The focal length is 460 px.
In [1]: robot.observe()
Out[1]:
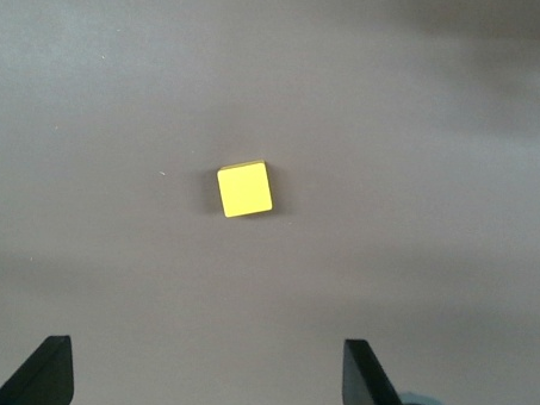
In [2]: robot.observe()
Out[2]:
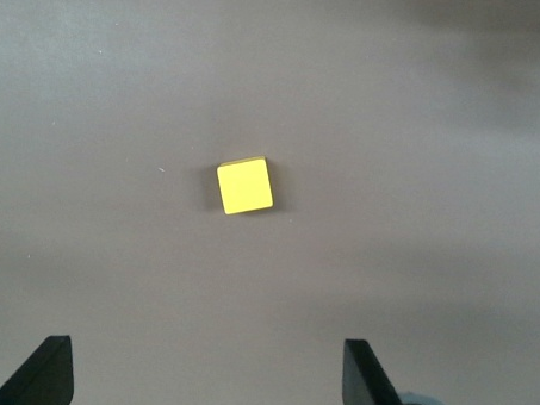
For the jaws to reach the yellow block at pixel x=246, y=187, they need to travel 0.7 inches right, 0.8 inches up and 12.1 inches forward.
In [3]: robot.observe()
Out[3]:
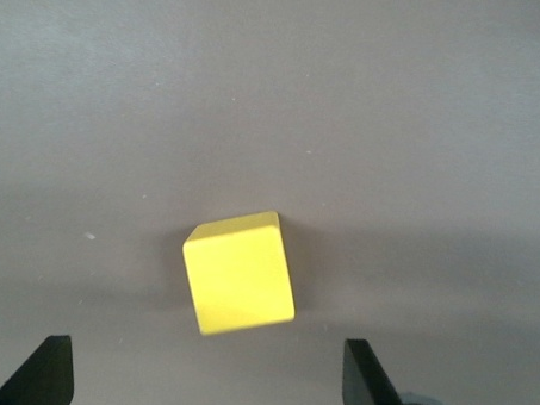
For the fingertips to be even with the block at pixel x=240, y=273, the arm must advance 2.7 inches.
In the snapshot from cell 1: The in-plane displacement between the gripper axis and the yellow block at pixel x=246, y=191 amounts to 0.7 inches right and 0.6 inches up.
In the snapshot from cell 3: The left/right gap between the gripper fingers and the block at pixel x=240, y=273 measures 0.4 inches right.
